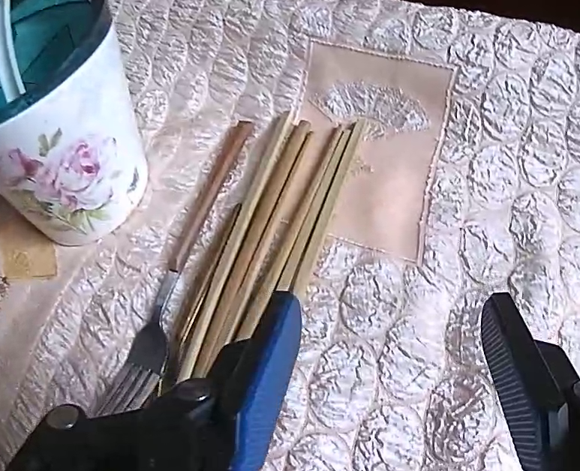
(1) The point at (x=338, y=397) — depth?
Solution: About 0.20 m.
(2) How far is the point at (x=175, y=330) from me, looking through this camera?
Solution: About 0.24 m.
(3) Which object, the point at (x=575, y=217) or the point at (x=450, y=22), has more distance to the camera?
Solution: The point at (x=450, y=22).
